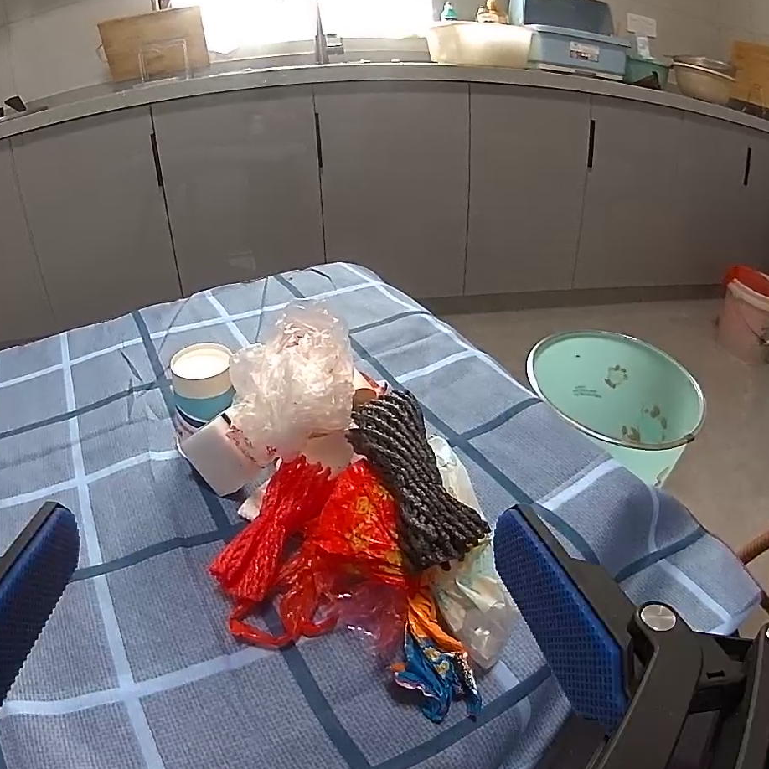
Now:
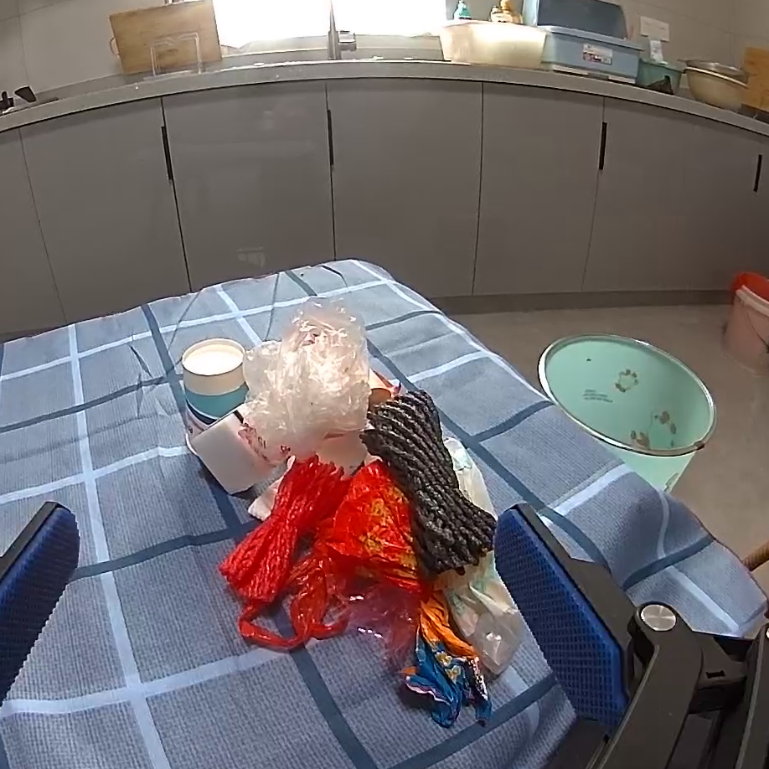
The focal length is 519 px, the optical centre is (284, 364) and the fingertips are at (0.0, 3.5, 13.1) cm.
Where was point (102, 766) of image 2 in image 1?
[96, 765]
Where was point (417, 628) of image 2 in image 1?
[405, 624]
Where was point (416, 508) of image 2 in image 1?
[400, 505]
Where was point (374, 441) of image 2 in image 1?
[359, 440]
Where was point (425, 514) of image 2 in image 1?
[408, 510]
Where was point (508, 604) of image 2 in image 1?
[495, 599]
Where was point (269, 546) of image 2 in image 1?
[257, 546]
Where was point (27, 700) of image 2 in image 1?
[22, 701]
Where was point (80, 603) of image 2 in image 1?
[73, 605]
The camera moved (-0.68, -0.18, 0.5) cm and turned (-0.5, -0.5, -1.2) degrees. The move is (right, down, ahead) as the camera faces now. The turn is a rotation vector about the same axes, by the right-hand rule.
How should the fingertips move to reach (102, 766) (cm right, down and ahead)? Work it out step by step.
Match in image 1: (96, 765)
Lens distortion: large, but it mostly cancels out here
With the camera's turn undone = (96, 765) rotated by (0.5, 0.5, 1.2) degrees = (94, 753)
Disparity in y = 753 - 766 = -13 px
Pixels from centre = 753 - 364 = 389 px
Depth = (focal length × move down - pixels from centre × move ahead) / disparity = (519 × (-0.18) - 389 × 0.5) / (-13) = (-93.42 - 194.5) / (-13) = -287.92 / (-13) = 22.1 cm
Right of the camera ≈ -10.7 cm
Down from the camera ≈ 23.6 cm
Offset = (right, down, depth) - fingertips = (-10.7, 23.6, 22.1) - (0.0, 3.5, 13.1) = (-10.7, 20.1, 9.0) cm
Would closing now pinch that exact spot? no
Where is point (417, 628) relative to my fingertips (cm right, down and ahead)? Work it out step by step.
Match in image 1: (405, 624)
Lens distortion: too large to triangulate
Estimated depth ≈ 25.3 cm
Right of the camera ≈ 7.4 cm
Down from the camera ≈ 14.6 cm
Offset = (right, down, depth) - fingertips = (7.4, 14.6, 25.3) - (0.0, 3.5, 13.1) = (7.4, 11.1, 12.2) cm
Would closing now pinch that exact spot? no
